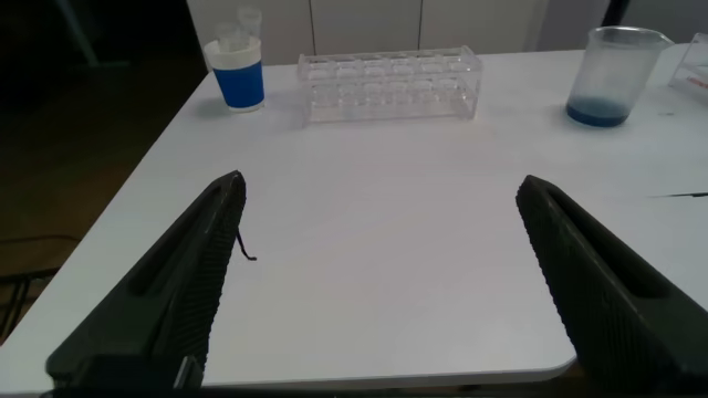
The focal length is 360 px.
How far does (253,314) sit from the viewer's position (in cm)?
27.9

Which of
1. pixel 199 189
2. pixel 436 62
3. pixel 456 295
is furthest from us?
pixel 436 62

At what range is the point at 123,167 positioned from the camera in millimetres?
1795

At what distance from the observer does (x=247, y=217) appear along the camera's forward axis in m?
0.362

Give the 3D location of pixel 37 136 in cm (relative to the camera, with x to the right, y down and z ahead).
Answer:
(-182.0, -35.9, 207.5)

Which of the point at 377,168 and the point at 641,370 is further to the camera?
the point at 377,168

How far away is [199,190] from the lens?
0.399 metres

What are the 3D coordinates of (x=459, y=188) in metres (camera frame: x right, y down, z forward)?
(0.119, -0.010, 0.380)

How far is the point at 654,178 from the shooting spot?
37.8 centimetres

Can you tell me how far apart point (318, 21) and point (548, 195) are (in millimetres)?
1360

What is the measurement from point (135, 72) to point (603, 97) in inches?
123.57

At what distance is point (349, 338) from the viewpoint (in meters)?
0.261

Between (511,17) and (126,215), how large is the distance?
1.166 m

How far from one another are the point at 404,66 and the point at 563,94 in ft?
0.844

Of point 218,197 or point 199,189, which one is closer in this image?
point 218,197

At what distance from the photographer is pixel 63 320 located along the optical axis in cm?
28.3

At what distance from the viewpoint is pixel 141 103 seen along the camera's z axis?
2340 mm

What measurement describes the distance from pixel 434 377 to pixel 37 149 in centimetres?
251.5

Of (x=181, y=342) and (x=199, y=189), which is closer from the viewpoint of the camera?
(x=181, y=342)

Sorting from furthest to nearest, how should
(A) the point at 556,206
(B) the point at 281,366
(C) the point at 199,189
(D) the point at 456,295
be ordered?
(C) the point at 199,189 > (D) the point at 456,295 > (B) the point at 281,366 > (A) the point at 556,206

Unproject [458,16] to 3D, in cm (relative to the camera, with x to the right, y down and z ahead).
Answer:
(37.5, -61.5, 120.1)

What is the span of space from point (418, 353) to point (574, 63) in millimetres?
619

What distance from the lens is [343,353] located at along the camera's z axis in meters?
0.252
